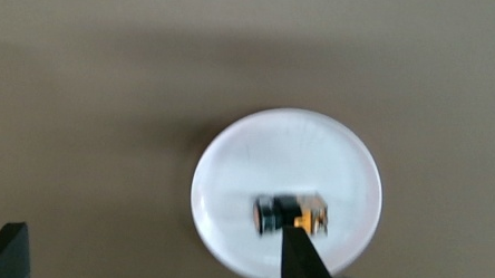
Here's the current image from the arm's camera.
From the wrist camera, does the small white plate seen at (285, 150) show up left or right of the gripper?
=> Right.
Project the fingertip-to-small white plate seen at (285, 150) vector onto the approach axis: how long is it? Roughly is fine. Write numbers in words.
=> Twenty-six centimetres.
